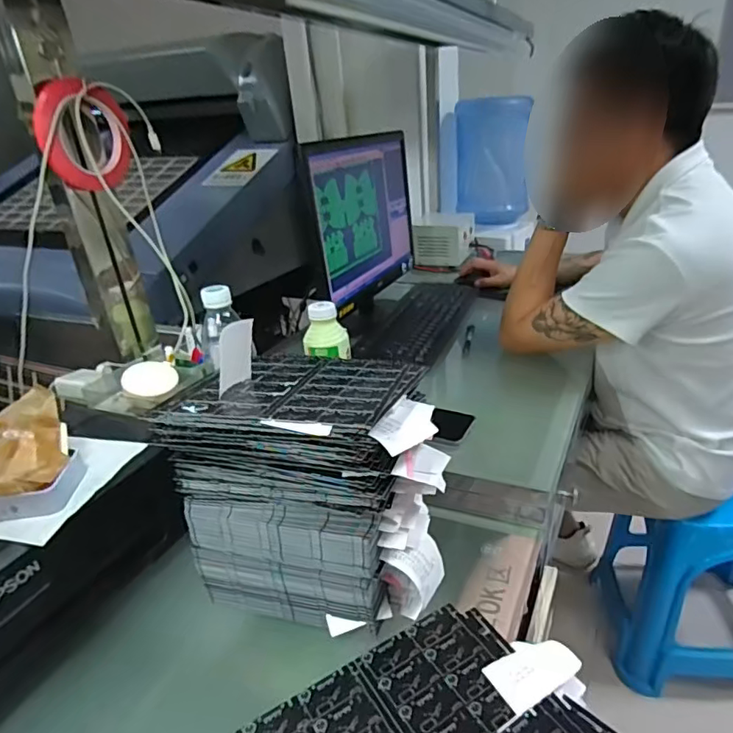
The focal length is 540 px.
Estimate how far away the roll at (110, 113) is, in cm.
61.9
